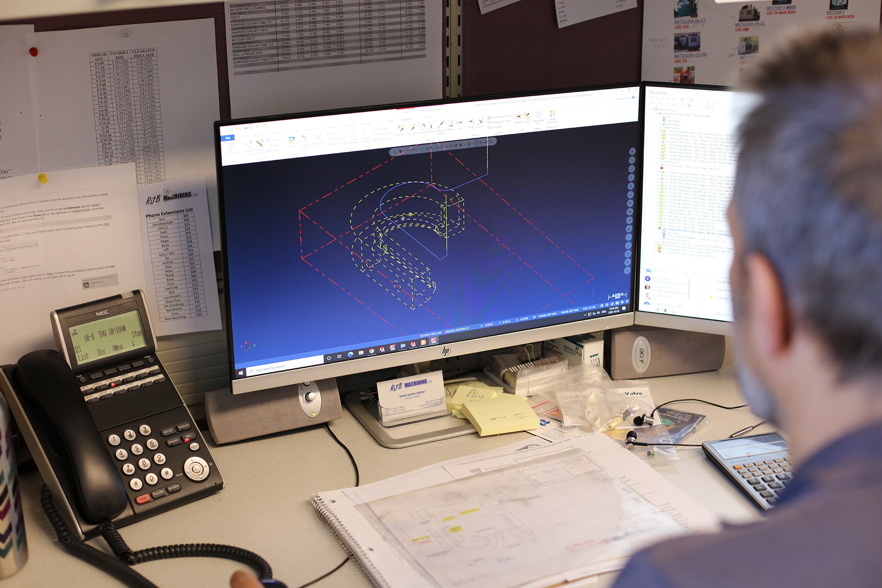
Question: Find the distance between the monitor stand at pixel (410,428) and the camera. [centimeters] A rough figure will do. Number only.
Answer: 140

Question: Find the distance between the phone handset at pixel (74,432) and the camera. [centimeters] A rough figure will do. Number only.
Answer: 120

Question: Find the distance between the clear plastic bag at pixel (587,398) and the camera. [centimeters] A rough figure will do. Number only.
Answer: 144

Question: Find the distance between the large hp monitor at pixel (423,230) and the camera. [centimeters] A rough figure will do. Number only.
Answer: 136

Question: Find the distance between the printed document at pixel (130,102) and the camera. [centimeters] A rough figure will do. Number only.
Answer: 133

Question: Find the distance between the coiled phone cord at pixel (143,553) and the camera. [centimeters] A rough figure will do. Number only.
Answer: 117

